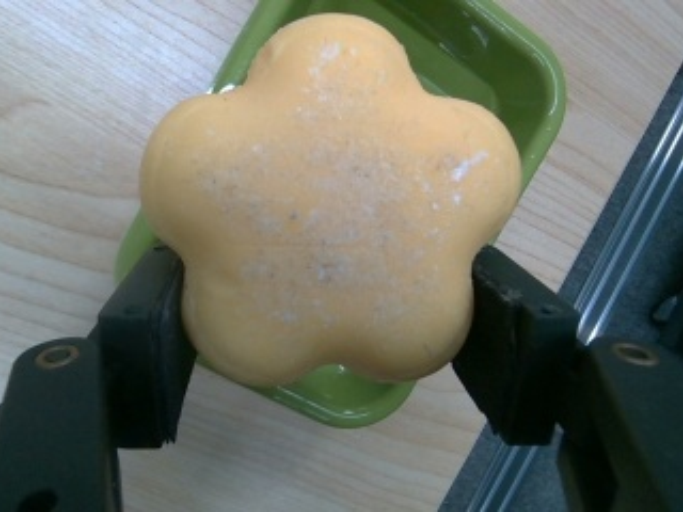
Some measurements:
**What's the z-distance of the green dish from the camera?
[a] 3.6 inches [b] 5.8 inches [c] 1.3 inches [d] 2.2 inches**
b

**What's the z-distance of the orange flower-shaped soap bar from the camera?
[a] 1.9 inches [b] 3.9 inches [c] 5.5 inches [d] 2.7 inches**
d

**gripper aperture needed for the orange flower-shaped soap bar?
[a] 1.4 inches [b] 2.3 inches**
b

